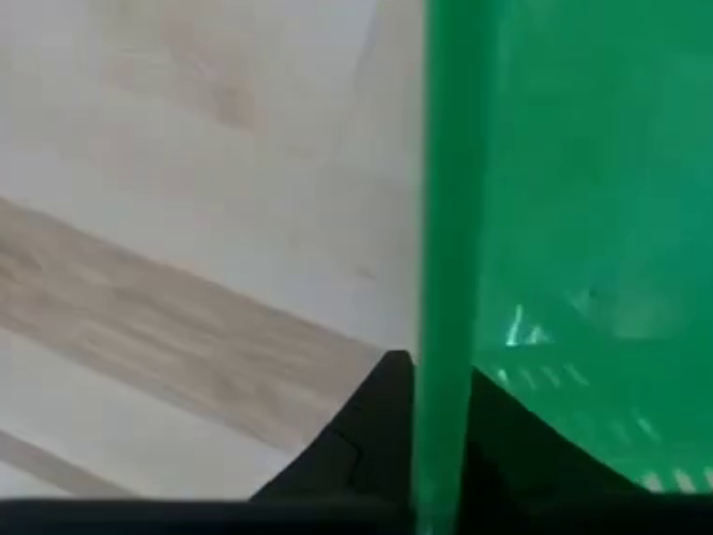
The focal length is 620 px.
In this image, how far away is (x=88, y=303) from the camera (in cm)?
18.4

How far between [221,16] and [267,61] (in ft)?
0.05

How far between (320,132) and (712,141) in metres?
0.08

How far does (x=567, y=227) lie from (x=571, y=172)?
0.01 meters

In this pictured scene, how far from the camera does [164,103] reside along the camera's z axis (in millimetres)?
151

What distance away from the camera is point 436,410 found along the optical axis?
0.08 metres

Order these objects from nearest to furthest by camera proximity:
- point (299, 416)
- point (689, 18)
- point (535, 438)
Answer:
point (535, 438), point (689, 18), point (299, 416)

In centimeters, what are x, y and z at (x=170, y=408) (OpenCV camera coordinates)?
(-5.9, 4.4, 19.2)

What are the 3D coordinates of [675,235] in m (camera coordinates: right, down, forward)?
(0.071, -0.007, 0.134)

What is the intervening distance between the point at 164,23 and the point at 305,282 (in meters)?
0.07

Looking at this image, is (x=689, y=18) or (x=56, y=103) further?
(x=56, y=103)

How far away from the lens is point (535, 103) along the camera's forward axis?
13.0cm

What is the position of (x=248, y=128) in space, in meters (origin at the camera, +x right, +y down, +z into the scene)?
(-0.026, -0.033, 0.147)

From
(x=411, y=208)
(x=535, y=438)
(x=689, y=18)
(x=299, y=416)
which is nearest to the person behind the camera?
(x=535, y=438)

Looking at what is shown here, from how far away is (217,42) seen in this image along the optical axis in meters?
0.14

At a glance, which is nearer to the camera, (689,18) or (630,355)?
(689,18)

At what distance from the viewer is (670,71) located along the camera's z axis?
12.2 cm

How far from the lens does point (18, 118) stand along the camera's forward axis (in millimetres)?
165

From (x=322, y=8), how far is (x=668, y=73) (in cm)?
7.3

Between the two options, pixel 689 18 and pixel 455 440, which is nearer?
pixel 455 440

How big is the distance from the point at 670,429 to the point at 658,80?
0.281 feet

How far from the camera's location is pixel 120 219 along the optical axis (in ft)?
0.55

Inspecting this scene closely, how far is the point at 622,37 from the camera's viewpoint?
4.77 inches
